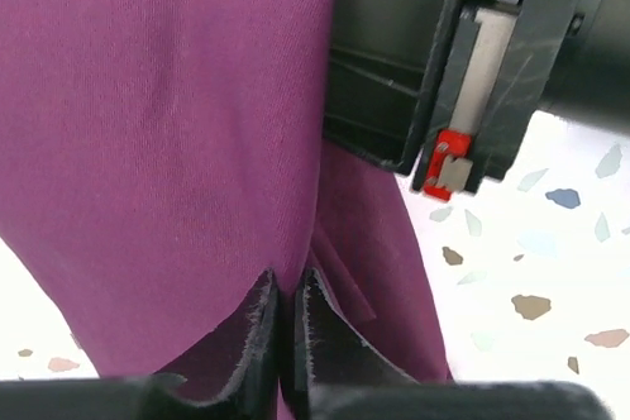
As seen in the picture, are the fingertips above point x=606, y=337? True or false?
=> True
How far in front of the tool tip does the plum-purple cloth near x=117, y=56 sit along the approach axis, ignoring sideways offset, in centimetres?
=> 6.5
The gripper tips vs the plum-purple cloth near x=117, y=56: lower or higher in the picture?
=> Lower
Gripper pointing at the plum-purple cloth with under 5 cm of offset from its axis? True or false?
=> False
